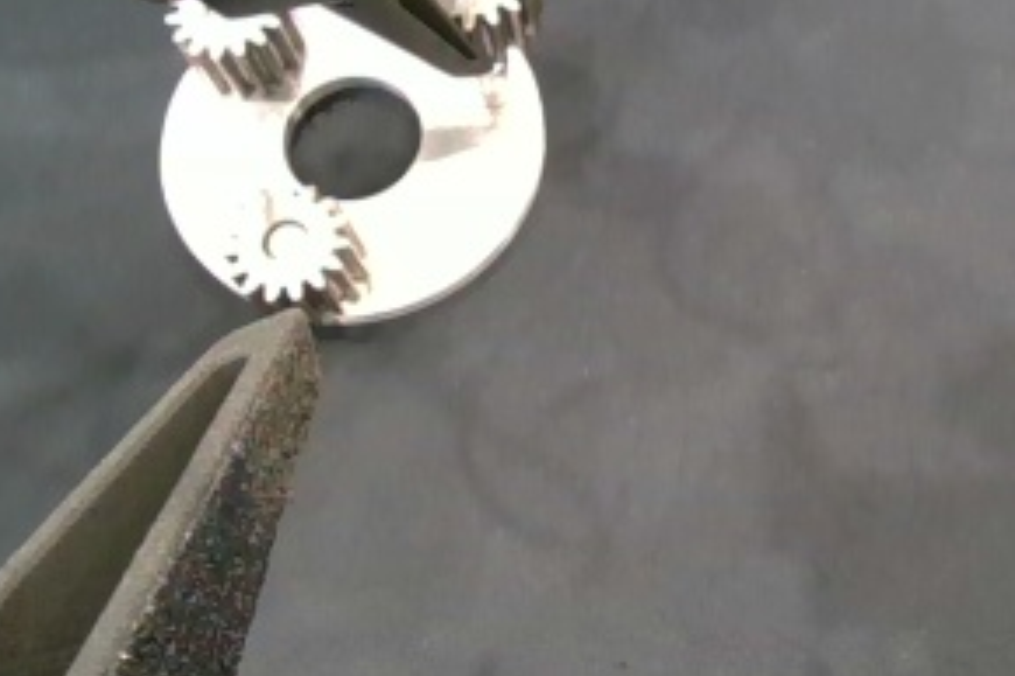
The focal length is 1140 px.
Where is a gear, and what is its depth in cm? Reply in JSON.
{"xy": [250, 50], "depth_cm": 38.1}
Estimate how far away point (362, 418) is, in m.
0.387
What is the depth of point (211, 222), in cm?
39.7
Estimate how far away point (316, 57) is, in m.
0.417
